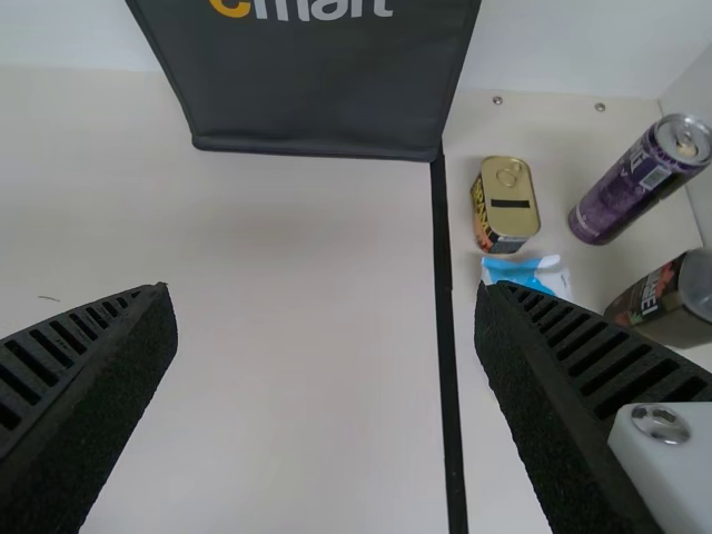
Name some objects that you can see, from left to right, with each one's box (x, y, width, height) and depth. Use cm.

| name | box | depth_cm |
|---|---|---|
| black shopping bag | [127, 0, 352, 161] | 42.8 |
| gold rectangular tin can | [471, 156, 70, 98] | 45.6 |
| blue and white packet | [482, 255, 90, 45] | 45.0 |
| purple beverage can | [568, 115, 144, 130] | 36.9 |

